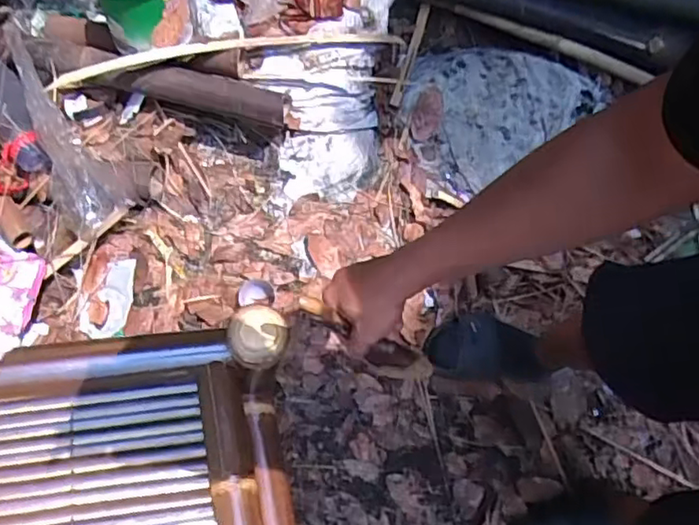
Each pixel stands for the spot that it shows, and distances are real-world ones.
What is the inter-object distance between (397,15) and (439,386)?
94.1 cm

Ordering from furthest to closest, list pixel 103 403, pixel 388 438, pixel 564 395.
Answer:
1. pixel 564 395
2. pixel 388 438
3. pixel 103 403

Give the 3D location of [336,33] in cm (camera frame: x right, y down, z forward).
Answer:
(-2.6, -45.7, 124.0)

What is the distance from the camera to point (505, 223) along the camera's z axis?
1.653ft

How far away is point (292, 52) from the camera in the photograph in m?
1.20

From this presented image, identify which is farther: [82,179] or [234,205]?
[234,205]

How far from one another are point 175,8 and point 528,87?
76.6 centimetres

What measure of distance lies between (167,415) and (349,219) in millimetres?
659

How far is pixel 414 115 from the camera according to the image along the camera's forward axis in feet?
4.44

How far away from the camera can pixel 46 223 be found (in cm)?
117.2

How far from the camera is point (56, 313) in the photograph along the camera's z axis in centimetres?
113.7

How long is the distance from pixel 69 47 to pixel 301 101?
17.72 inches

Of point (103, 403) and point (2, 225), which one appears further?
point (2, 225)

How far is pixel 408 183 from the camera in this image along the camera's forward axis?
1338 millimetres

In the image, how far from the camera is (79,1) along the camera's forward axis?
3.801 feet

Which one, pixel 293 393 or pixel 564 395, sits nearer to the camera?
pixel 293 393

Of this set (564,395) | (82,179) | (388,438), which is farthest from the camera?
(564,395)

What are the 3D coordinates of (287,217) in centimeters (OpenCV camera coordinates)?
(-12.5, -9.1, 126.0)

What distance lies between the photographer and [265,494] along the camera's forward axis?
769mm

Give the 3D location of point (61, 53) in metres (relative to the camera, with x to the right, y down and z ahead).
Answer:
(-0.548, -0.397, 1.142)

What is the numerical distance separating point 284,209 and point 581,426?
72.1 centimetres

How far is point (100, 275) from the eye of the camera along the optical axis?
3.875ft

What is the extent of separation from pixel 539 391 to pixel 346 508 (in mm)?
455
